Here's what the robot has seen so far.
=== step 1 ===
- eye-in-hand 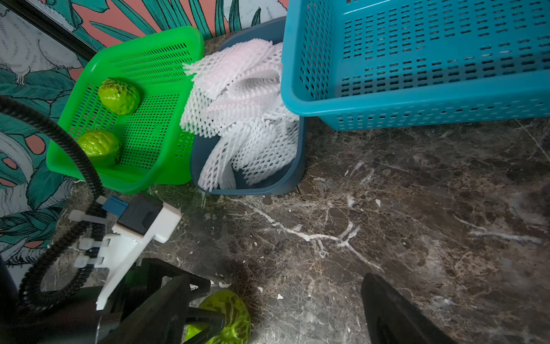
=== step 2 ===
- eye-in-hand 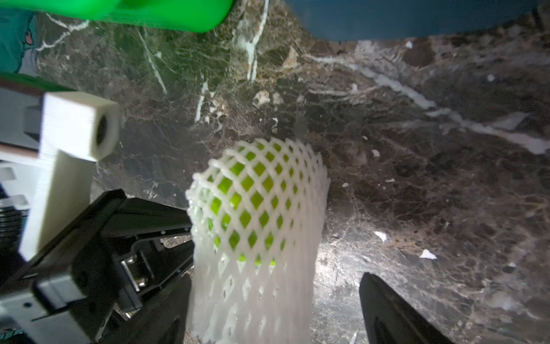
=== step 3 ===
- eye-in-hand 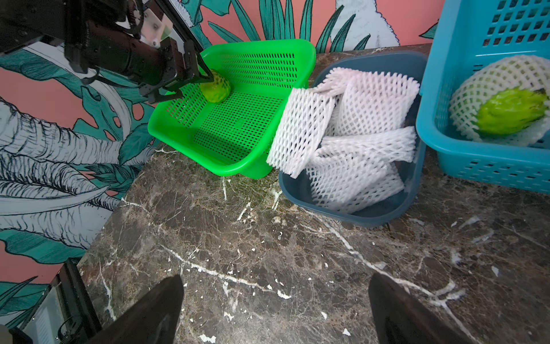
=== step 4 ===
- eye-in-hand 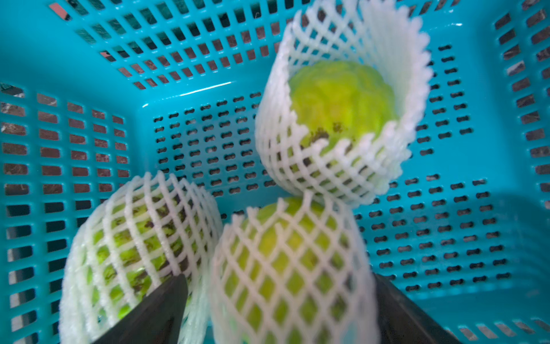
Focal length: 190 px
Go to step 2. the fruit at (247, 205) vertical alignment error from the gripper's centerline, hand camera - up by 3.4 centimetres
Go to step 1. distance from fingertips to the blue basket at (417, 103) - 15.9 centimetres
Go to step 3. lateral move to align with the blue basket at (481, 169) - right by 21.6 centimetres
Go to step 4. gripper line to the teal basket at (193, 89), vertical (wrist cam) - up by 7.6 centimetres
